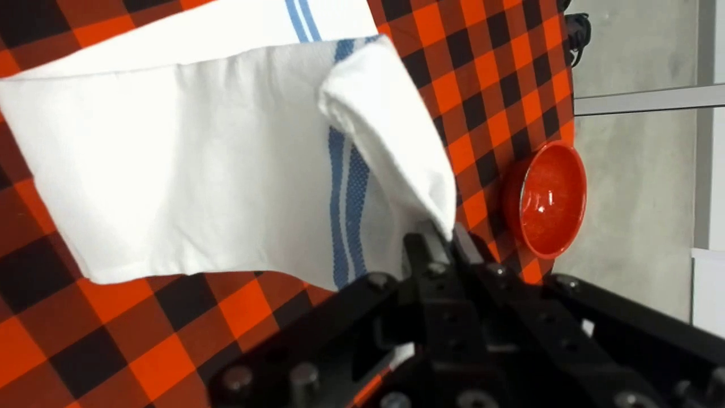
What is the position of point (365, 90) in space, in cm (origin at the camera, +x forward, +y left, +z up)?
(15.4, -0.1, 4.2)

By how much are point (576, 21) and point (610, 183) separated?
97.8 centimetres

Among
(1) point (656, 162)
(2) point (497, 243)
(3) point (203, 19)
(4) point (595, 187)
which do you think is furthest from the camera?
(1) point (656, 162)

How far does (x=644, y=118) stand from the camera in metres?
2.477

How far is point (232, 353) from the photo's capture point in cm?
38.6

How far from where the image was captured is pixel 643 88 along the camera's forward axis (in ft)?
8.146

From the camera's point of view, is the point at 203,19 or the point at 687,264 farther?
the point at 687,264

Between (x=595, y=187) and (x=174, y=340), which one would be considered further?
(x=595, y=187)

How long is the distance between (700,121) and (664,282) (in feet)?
3.659

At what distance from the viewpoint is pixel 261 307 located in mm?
397

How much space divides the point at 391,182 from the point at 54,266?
0.916 ft

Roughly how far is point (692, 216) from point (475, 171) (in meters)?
3.341

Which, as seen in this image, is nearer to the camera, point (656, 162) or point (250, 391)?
point (250, 391)

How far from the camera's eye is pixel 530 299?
0.352 ft

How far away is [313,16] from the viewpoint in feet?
1.280

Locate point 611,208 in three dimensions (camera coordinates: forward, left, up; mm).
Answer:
(2394, -1435, -23)

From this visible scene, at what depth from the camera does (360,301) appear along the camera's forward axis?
11.2 cm

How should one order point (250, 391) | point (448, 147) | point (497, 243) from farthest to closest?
1. point (497, 243)
2. point (448, 147)
3. point (250, 391)

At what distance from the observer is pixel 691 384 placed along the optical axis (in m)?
0.095

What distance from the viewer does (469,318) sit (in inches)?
3.88

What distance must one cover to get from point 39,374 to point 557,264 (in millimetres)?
2222

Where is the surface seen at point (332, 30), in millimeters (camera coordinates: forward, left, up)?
(402, 29, 168)

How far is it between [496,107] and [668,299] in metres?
3.220
